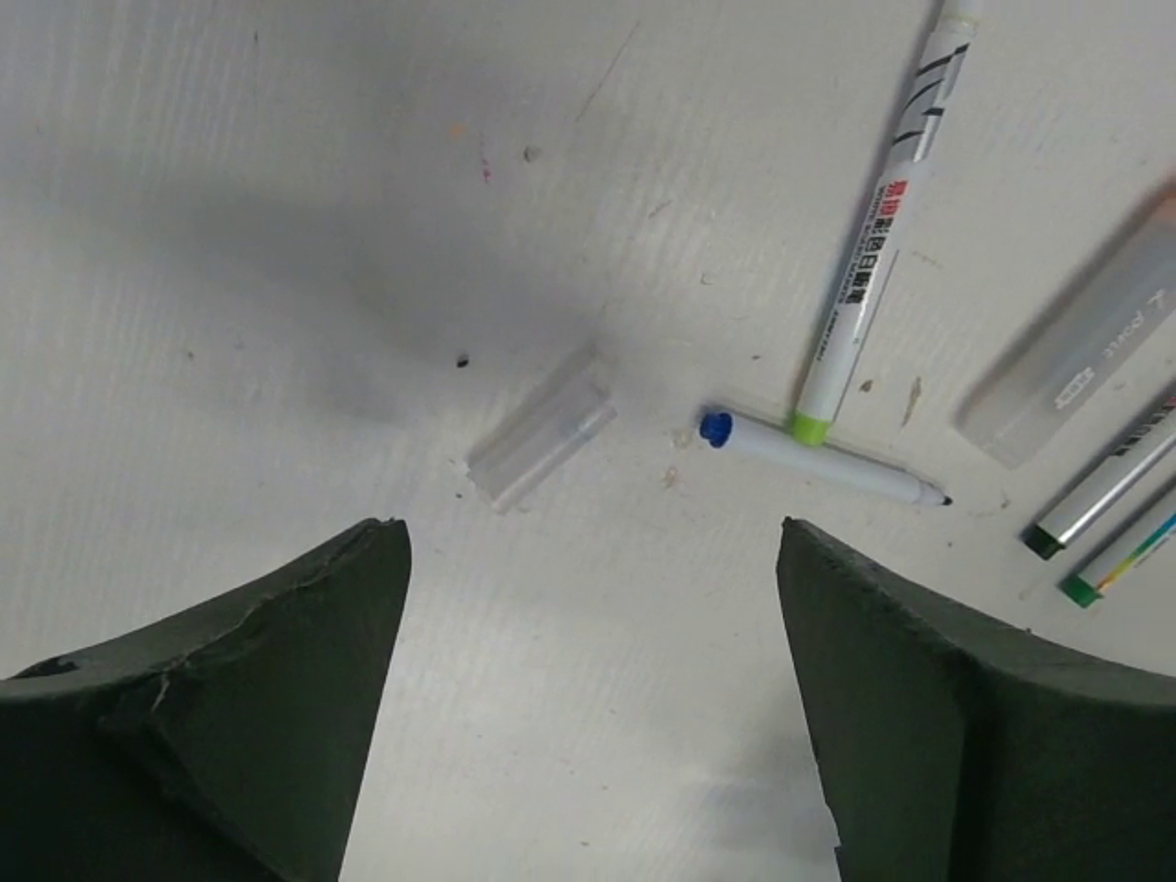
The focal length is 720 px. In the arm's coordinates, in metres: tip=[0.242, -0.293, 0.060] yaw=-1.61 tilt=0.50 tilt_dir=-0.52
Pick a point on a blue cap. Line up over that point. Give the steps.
Blue cap: pixel (717, 423)
Spot straight below the gripper: (548, 445)
Offset right in the picture ≈ 0.043 m
Offset up in the picture ≈ 0.005 m
Picture right, in the arm's axes = (cos(yaw), sin(yaw)) = (cos(-1.61), sin(-1.61)) = (-0.039, -0.999)
Picture up, in the arm's axes = (-sin(yaw), cos(yaw)) = (0.999, -0.039)
Move = offset right × picture right + offset up × picture up = 0.043 × (-0.039, -0.999) + 0.005 × (0.999, -0.039) = (0.003, -0.043) m
Target = tip + move = (0.242, -0.293) + (0.003, -0.043) = (0.245, -0.336) m
Length of the move = √(0.003² + (-0.043)²) = 0.043 m
Lined up to begin with (within 0.02 m)? 0.043 ≥ 0.02, so no
